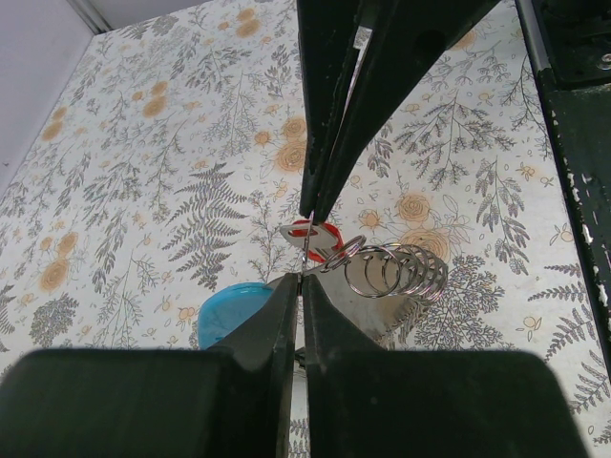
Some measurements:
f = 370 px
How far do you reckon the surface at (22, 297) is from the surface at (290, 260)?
I'd say 334 millimetres.

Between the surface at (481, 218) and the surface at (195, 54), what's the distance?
It's about 484 millimetres.

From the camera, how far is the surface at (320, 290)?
Looks like 123 millimetres.

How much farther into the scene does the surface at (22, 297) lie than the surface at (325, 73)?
Around 323 millimetres deeper.

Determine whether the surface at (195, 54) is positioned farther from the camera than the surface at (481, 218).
Yes

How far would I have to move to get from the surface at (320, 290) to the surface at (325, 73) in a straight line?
That's roughly 66 millimetres.

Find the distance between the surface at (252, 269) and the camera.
346 millimetres from the camera.

